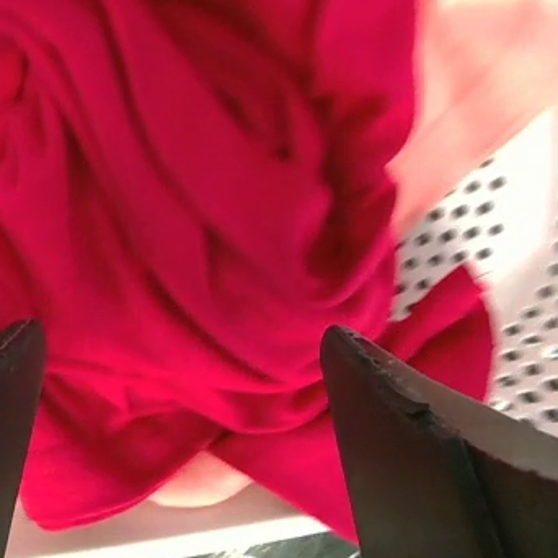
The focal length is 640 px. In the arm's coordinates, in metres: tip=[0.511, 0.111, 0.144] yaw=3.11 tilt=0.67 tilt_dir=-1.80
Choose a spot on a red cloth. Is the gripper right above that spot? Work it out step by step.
Red cloth: pixel (93, 98)
Spot straight below the gripper: (171, 313)
Offset right in the image ≈ -0.020 m
Offset up in the image ≈ 0.055 m
Image right, in the arm's axes = (cos(yaw), sin(yaw)) = (cos(3.11), sin(3.11)) = (-1.000, 0.032)
Image up, in the arm's axes = (-sin(yaw), cos(yaw)) = (-0.032, -1.000)
Move = offset right × image right + offset up × image up = -0.020 × (-1.000, 0.032) + 0.055 × (-0.032, -1.000) = (0.018, -0.056) m
New position = tip + move = (0.511, 0.111) + (0.018, -0.056) = (0.529, 0.055) m
Distance to move = √(0.018² + (-0.056)²) = 0.059 m
Lined up (within 0.02 m)? 0.059 ≥ 0.02, so no
